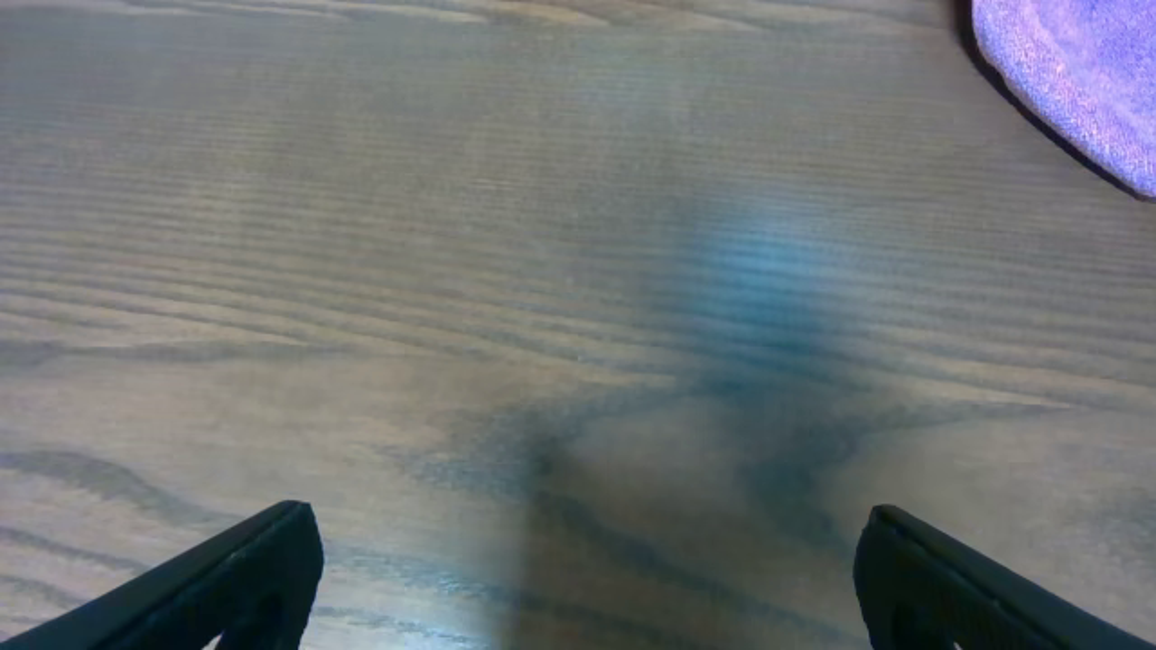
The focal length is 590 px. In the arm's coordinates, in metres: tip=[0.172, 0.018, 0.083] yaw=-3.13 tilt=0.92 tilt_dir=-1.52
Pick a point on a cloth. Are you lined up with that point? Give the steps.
Cloth: pixel (1070, 47)
Going straight down, the gripper lands at: (593, 571)
Gap right in the picture ≈ 0.204 m
Gap up in the picture ≈ 0.207 m
Picture right, in the arm's axes = (cos(yaw), sin(yaw)) = (cos(-3.13), sin(-3.13)) = (-1.000, -0.012)
Picture up, in the arm's axes = (-sin(yaw), cos(yaw)) = (0.012, -1.000)
Move = gap right · picture right + gap up · picture up = 0.204 · (-1.000, -0.012) + 0.207 · (0.012, -1.000) = (-0.202, -0.209) m
Target = tip + move = (0.172, 0.018) + (-0.202, -0.209) = (-0.030, -0.191) m
Distance to move = √((-0.202)² + (-0.209)²) = 0.291 m
Lined up (within 0.02 m)? 0.291 ≥ 0.02, so no
